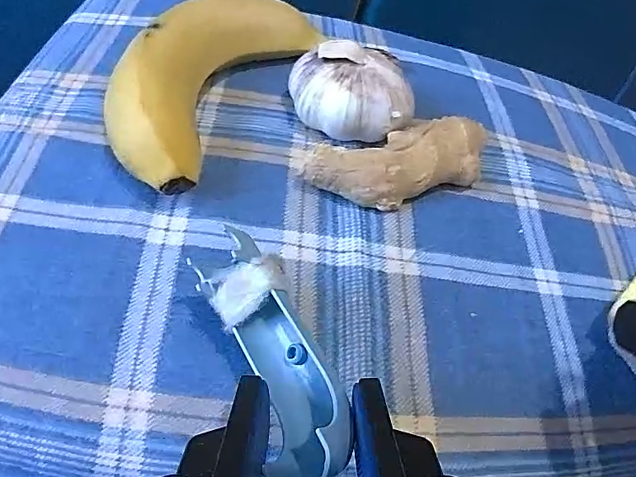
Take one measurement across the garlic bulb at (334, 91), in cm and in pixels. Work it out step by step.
Actual size ≈ 5.4 cm
Endpoints: (288, 91), (412, 91)
Apparent size = 412 - 288 = 124 px
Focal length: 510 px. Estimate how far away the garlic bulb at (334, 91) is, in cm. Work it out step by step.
Depth = focal length × actual size / apparent size = 510 × 5.4 / 124 = 22.2 cm
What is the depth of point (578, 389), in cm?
17.0
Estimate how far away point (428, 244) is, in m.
0.197
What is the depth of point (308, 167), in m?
0.189
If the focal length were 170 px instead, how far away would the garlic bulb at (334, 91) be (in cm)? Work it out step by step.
Depth = focal length × actual size / apparent size = 170 × 5.4 / 124 = 7.4 cm
